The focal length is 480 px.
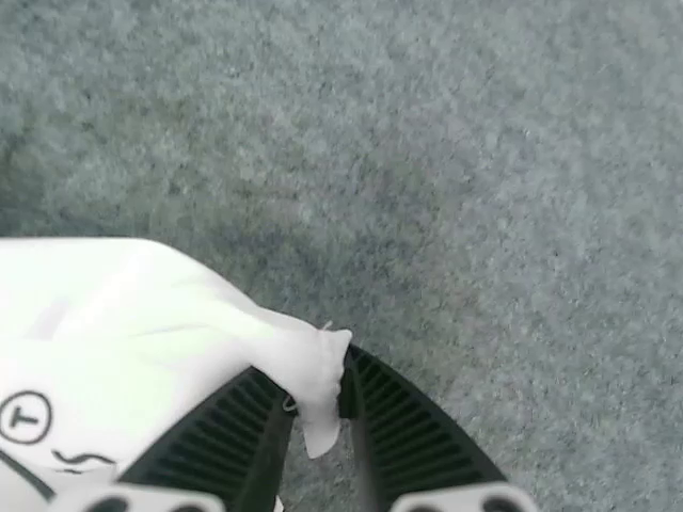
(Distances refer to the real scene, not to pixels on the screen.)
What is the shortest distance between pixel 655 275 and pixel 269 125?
24.8 centimetres

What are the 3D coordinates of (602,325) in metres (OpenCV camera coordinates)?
(0.137, 0.038, 0.266)

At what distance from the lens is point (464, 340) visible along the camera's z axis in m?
0.222

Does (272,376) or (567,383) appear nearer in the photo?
(272,376)

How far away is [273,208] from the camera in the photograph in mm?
182

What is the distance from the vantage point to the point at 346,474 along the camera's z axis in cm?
19.2

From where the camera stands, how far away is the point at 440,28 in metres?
0.223

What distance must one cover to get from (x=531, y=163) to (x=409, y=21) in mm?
94

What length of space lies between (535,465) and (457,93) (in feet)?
0.606

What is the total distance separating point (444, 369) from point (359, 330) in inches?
1.87

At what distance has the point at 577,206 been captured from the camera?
0.262m

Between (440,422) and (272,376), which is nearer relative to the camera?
(440,422)

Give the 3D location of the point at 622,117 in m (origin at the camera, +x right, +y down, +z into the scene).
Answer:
(0.158, -0.081, 0.283)

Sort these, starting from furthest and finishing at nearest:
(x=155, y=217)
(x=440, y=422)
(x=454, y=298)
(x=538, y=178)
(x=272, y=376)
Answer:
(x=538, y=178) → (x=454, y=298) → (x=155, y=217) → (x=272, y=376) → (x=440, y=422)

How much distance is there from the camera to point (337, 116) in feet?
0.643

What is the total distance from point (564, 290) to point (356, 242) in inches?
4.92

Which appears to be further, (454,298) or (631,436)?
(631,436)

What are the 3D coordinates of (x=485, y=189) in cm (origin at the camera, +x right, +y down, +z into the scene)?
(6.4, -3.2, 23.2)

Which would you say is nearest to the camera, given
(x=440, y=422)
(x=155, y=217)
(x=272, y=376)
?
(x=440, y=422)

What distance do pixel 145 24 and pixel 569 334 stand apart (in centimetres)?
23.7

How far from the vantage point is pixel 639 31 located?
0.970 feet

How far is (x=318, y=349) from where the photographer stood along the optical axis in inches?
4.66

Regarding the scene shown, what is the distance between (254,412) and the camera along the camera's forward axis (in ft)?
0.329
